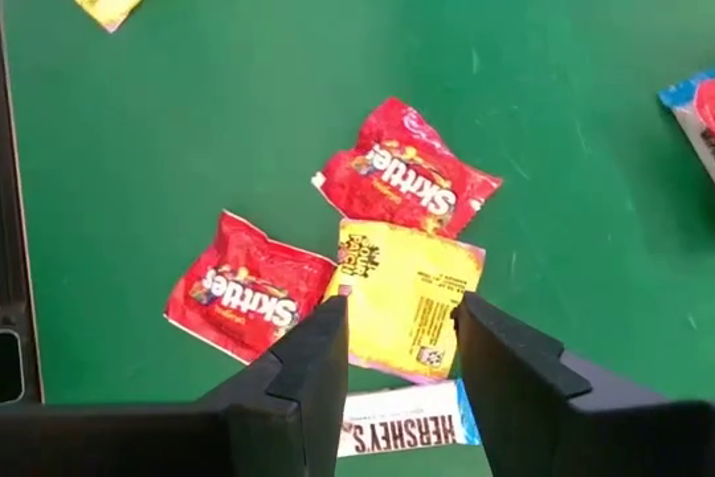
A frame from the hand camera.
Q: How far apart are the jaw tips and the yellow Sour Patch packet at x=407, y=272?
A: approx. 116mm
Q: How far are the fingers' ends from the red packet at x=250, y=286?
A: approx. 149mm
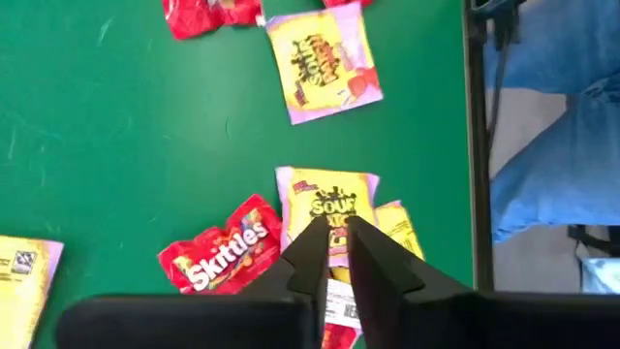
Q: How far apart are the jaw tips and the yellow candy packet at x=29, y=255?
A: approx. 186mm
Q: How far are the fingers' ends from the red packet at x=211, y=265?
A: approx. 118mm
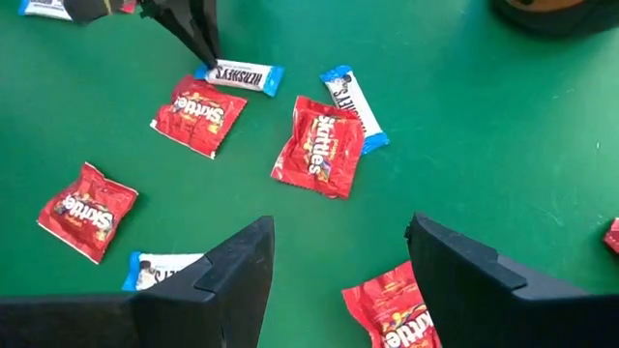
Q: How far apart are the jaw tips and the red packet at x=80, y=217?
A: approx. 292mm
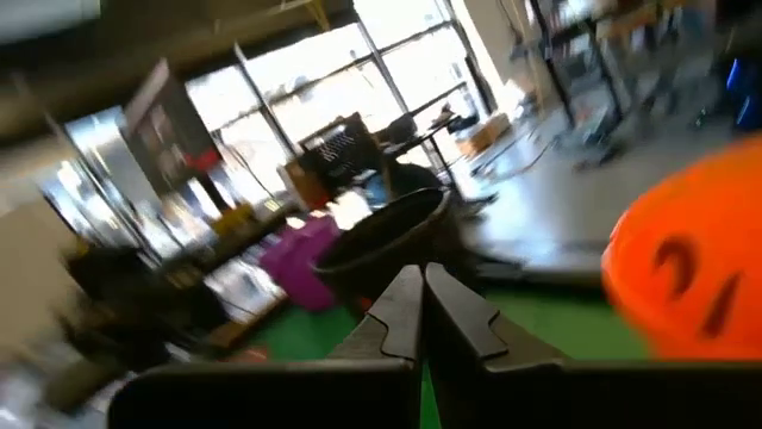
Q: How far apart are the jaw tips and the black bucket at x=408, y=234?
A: approx. 254mm
